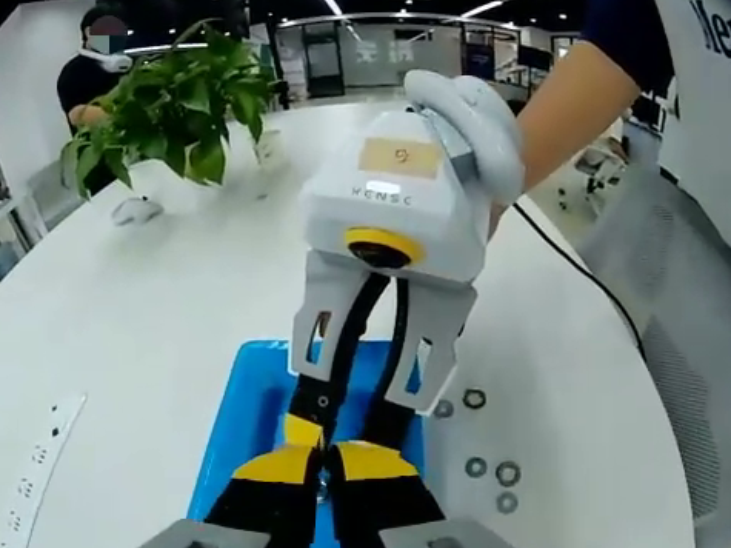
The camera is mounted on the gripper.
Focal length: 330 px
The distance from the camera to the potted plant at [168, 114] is 0.364 m.
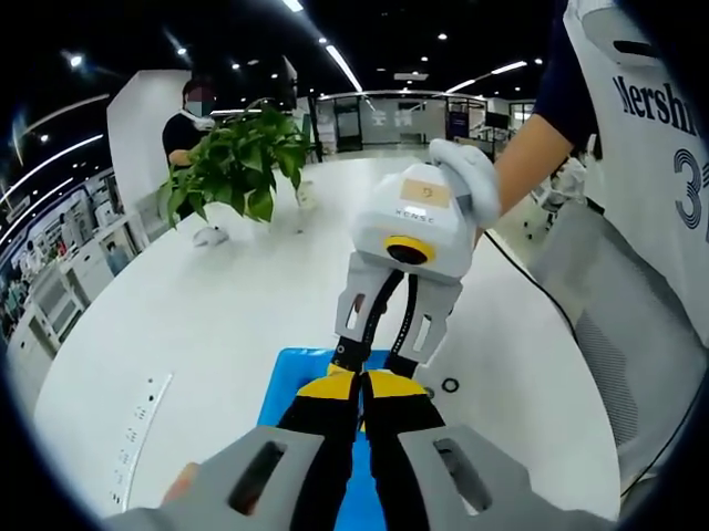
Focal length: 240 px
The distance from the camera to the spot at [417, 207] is 0.109 m.
